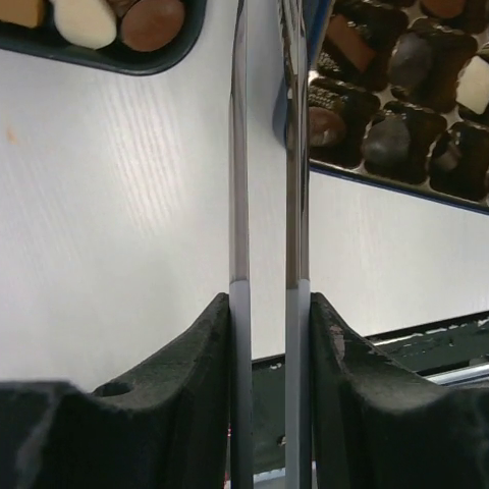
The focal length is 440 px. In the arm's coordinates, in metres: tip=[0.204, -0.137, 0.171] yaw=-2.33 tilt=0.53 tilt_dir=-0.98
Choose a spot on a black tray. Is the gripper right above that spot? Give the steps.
Black tray: pixel (42, 46)
Going straight down, the gripper lands at: (243, 189)
Error right in the image ≈ -0.105 m
Error up in the image ≈ 0.088 m
Image right, in the arm's axes = (cos(yaw), sin(yaw)) = (cos(-2.33), sin(-2.33)) = (-0.688, -0.725)
Image up, in the arm's axes = (-sin(yaw), cos(yaw)) = (0.725, -0.688)
Move = error right · image right + error up · image up = -0.105 · (-0.688, -0.725) + 0.088 · (0.725, -0.688) = (0.136, 0.016) m
New position = tip + move = (0.204, -0.137) + (0.136, 0.016) = (0.340, -0.121) m
Distance to move = √(0.136² + 0.016²) = 0.137 m
Lined up (within 0.02 m)? 0.137 ≥ 0.02, so no
